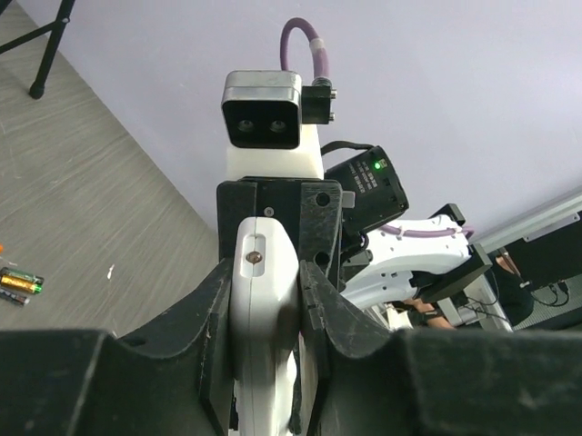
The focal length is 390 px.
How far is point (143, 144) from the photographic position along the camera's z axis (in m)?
0.765

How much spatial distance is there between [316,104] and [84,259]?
1.383ft

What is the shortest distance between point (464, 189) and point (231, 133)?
680 millimetres

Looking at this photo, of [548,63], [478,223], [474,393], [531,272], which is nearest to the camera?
[474,393]

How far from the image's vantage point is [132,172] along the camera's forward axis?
68.5 cm

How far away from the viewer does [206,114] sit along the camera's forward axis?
73.9 centimetres

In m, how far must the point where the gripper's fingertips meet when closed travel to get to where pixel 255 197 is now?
0.074

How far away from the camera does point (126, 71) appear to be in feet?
2.325

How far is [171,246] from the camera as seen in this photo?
675mm

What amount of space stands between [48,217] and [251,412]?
48.0 centimetres

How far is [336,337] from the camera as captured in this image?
0.075m

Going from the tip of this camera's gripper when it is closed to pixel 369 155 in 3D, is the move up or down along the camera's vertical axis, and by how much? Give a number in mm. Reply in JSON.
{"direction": "up", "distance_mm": 66}

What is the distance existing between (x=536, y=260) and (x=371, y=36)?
0.662 metres

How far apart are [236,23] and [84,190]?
0.378m

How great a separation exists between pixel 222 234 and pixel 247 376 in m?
0.107

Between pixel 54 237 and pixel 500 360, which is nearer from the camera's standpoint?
pixel 500 360

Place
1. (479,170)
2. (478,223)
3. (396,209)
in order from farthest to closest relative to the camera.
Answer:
(478,223) > (479,170) > (396,209)

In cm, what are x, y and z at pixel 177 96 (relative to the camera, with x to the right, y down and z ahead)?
(-21.3, -22.8, 72.6)

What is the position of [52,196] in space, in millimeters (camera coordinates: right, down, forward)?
(-320, -29, 509)

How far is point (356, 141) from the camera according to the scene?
756mm

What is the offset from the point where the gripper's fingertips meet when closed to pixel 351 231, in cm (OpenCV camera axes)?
(5.8, -0.8, 16.4)

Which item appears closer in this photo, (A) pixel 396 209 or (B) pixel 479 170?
(A) pixel 396 209

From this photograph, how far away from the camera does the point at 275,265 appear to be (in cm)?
12.0

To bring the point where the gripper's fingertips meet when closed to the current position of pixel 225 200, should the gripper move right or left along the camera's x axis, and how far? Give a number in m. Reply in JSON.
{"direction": "left", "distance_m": 0.025}

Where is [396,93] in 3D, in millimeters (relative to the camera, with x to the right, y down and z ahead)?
(189, -224, 714)

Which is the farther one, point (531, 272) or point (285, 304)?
point (531, 272)

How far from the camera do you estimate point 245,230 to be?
131 mm
